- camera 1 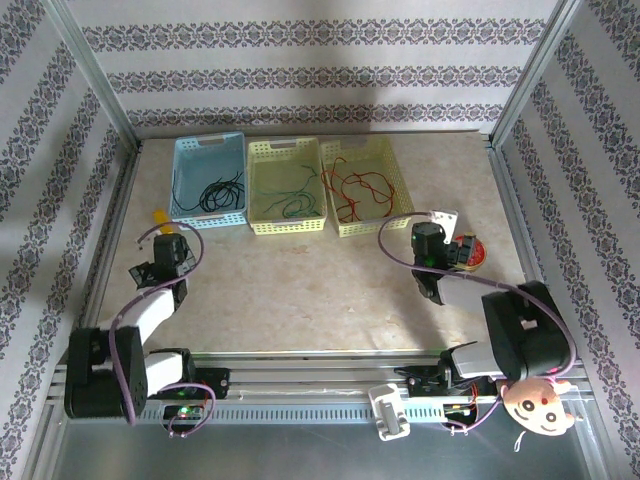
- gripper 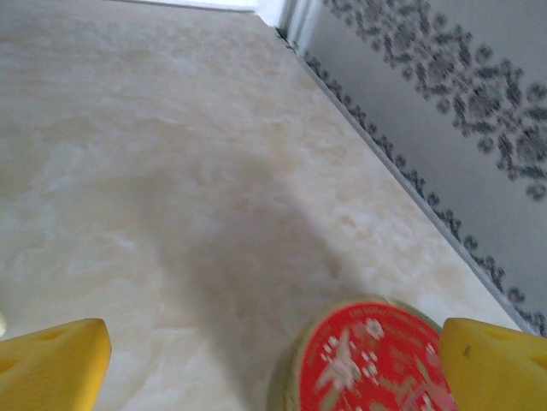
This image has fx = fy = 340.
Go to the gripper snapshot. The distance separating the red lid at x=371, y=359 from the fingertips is 8.0 cm.
